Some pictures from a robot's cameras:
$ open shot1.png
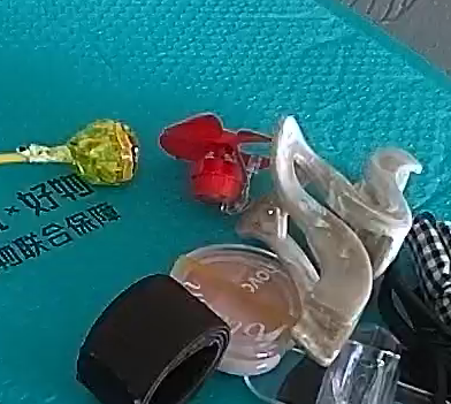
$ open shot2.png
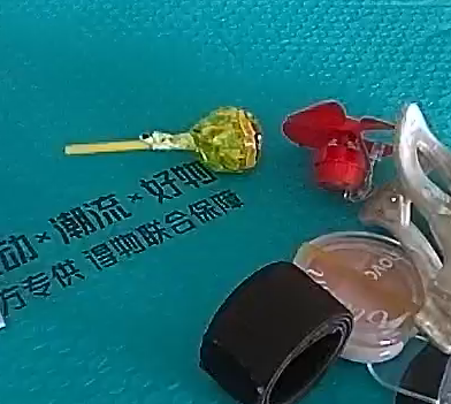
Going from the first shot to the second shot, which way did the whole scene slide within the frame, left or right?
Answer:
right
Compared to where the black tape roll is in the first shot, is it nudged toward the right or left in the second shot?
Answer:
right
